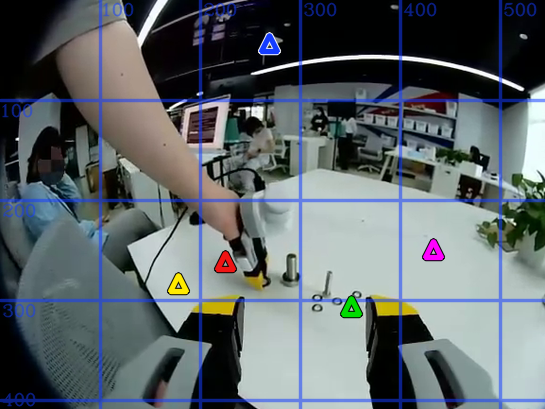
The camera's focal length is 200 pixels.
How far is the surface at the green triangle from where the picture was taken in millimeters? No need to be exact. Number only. 304
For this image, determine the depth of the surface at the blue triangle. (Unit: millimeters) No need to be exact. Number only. 2507
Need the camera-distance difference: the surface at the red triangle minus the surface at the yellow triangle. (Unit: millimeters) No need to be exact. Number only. 78
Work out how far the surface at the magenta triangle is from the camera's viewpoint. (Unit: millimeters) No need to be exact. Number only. 420
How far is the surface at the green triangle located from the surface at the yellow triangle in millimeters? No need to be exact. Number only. 351
